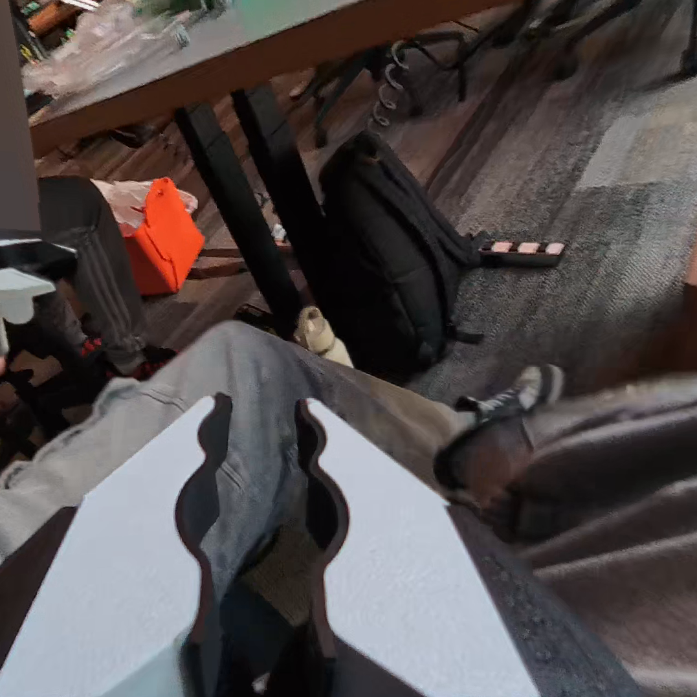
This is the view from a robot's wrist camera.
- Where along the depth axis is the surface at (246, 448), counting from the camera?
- About 15.2 inches.
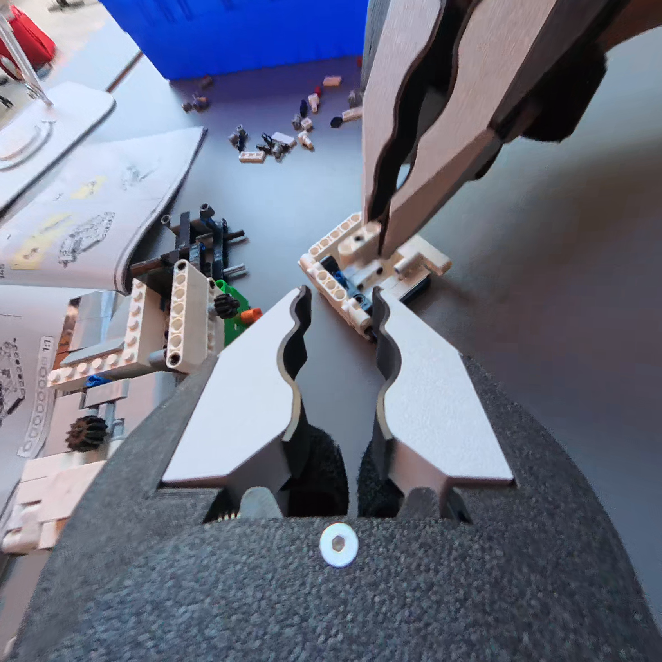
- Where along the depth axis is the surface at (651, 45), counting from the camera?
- About 8.0 inches.
